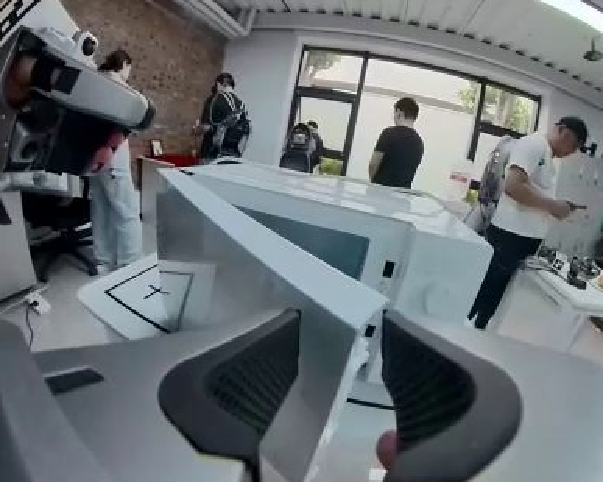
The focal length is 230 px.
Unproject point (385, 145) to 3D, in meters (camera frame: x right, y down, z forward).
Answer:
(0.623, -0.707, 1.590)

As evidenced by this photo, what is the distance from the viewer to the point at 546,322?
1318mm

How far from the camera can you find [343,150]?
306.5 cm

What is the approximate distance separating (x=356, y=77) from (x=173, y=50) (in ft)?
7.784

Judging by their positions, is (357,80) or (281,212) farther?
(357,80)

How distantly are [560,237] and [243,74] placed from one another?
4.954 m

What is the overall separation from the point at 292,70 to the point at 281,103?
0.482 meters

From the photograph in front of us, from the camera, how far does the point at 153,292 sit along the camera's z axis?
18.64 inches

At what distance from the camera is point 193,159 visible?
2.841m

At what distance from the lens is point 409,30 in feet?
6.392

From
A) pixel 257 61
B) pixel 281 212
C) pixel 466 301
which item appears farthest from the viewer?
pixel 257 61

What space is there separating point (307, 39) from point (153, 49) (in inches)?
77.85

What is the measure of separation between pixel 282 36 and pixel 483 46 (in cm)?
270.4

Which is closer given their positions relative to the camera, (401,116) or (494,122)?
(401,116)

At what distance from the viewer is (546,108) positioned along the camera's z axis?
5.838ft

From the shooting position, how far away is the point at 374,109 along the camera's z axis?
2.767 m

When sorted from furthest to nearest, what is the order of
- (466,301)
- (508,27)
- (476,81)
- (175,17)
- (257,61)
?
(257,61) → (476,81) → (175,17) → (508,27) → (466,301)

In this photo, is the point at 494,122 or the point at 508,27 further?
the point at 494,122

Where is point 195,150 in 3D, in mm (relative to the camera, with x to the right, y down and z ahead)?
(-1546, -1229, 3131)

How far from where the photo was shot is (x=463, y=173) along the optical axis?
219.1cm

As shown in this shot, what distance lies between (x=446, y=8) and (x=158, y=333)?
3.173m

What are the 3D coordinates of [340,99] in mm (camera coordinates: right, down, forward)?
(497, -1956, 2854)

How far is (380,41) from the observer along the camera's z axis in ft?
7.237
